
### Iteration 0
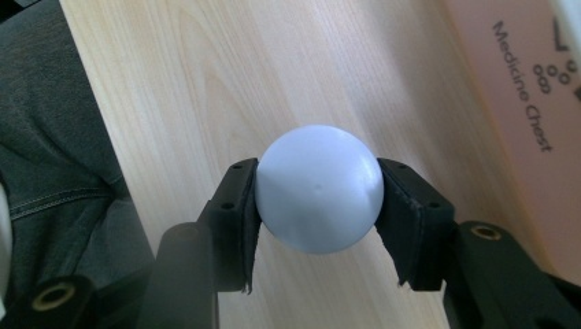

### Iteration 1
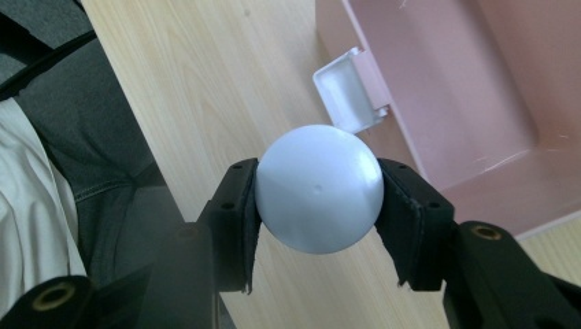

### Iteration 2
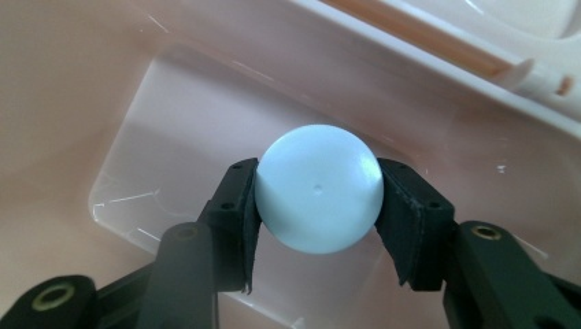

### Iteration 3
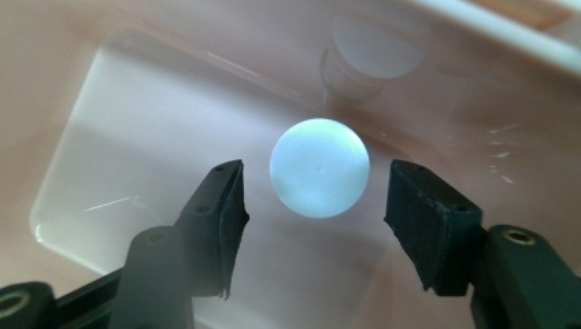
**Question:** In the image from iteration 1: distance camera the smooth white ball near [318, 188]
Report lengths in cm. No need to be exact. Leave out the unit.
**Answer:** 9

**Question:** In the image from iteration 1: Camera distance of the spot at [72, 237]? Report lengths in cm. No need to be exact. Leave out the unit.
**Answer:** 35

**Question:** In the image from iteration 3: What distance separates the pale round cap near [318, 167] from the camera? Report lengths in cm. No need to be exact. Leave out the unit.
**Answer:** 12

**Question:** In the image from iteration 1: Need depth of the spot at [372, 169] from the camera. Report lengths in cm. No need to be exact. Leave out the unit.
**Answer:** 9

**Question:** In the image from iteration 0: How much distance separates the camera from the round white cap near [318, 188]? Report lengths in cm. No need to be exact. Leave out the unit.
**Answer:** 9

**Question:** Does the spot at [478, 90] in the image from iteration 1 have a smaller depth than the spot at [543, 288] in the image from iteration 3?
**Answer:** nope

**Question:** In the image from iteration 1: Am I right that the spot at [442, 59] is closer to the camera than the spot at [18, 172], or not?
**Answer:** yep

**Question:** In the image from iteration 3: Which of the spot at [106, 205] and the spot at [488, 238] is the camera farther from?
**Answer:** spot at [106, 205]

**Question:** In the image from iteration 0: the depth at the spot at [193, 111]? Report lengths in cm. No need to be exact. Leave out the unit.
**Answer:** 17

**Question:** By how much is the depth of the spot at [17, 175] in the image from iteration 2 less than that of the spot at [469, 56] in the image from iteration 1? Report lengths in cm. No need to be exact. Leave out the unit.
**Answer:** 12

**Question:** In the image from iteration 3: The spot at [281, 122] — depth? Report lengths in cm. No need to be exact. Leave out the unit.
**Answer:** 17

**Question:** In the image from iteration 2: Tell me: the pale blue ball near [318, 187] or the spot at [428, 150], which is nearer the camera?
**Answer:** pale blue ball near [318, 187]

